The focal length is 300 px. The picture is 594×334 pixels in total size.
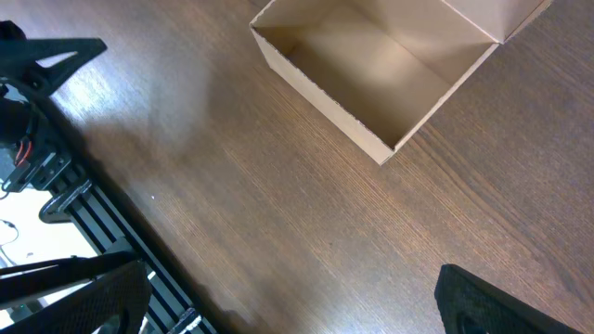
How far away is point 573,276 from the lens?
0.32 m

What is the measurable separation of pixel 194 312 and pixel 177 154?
0.20 metres

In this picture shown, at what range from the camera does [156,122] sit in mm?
419

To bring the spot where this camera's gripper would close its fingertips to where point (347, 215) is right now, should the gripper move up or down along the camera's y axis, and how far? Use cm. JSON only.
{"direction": "down", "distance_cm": 2.5}

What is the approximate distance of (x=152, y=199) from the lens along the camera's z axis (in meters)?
0.41

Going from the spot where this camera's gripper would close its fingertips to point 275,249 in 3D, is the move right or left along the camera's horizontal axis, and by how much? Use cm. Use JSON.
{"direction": "left", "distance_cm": 2.3}

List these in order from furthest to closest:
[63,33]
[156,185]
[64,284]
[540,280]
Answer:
[63,33], [156,185], [540,280], [64,284]

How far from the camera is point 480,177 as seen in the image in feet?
1.14

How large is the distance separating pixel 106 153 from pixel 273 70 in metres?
0.27

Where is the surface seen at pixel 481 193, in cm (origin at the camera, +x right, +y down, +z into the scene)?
(21.5, 3.2, 34.5)

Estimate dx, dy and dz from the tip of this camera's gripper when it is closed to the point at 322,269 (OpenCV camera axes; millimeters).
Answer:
(34, 90, 267)

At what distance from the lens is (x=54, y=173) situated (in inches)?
15.86

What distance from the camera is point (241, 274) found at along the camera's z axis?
376 mm

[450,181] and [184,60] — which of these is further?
[184,60]

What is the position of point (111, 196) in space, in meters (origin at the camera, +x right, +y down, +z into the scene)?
(-0.249, 0.041, 0.409)

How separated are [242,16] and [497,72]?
33.6cm

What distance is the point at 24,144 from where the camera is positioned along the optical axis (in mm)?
396

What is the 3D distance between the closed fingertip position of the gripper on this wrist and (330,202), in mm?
279

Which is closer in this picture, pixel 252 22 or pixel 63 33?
pixel 252 22

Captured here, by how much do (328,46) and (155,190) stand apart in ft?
0.98

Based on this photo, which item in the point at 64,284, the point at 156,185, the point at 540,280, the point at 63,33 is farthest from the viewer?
the point at 63,33

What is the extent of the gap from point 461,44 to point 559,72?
0.496 ft

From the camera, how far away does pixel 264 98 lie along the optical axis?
0.40m

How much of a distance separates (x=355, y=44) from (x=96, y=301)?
1.284 feet

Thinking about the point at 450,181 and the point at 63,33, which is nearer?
the point at 450,181

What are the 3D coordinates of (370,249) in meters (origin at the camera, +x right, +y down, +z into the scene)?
(0.091, 0.099, 0.356)

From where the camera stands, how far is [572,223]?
0.33 m
